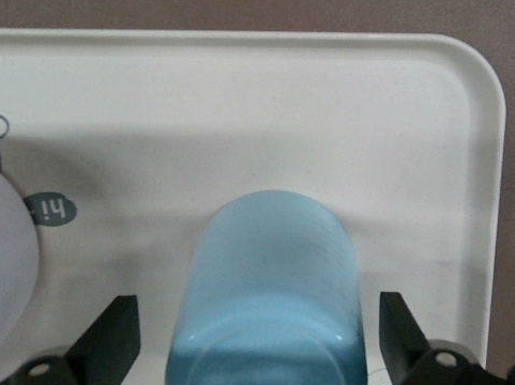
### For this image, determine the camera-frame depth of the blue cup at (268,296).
roughly 11.2 cm

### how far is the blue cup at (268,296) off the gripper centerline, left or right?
right by 0.5 cm

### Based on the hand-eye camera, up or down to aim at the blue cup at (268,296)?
up

